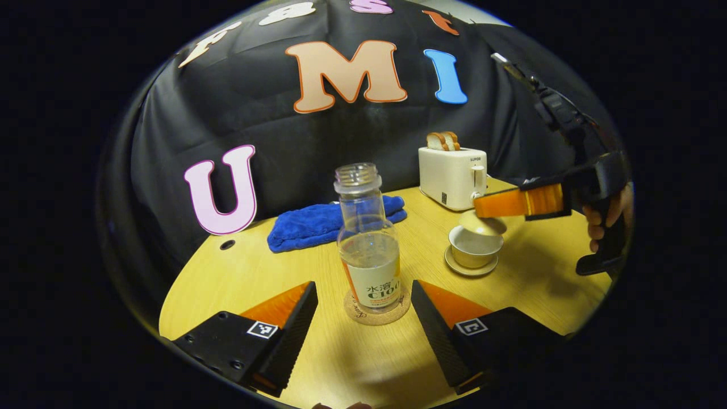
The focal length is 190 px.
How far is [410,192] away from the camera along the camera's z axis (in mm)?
586

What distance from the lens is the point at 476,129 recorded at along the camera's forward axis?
515 millimetres

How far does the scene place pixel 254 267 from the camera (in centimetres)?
29.7

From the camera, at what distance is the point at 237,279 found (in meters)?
0.26

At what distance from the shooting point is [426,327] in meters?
0.09

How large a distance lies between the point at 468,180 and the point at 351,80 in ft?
1.43

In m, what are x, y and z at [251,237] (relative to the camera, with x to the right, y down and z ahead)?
(-0.302, 0.094, 0.418)

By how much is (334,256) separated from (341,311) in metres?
0.13

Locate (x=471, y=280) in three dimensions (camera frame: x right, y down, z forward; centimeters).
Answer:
(15.7, 12.1, 20.9)

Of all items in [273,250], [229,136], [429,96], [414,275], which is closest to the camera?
[414,275]

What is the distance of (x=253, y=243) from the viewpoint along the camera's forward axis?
38.6cm

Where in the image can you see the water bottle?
[368, 250]

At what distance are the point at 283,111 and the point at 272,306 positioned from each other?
0.52 metres

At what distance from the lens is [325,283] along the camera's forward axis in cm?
25.2

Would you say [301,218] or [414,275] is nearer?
[414,275]

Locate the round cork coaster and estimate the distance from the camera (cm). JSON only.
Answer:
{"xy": [378, 317], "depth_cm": 18.0}

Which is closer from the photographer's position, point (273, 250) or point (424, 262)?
point (424, 262)

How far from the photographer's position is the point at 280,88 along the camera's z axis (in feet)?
1.21

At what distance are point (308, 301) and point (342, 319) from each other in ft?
0.35

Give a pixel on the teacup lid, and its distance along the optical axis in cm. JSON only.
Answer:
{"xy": [482, 224], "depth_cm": 21.7}

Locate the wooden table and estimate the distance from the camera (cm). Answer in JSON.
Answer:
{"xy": [273, 279], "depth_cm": 26.5}
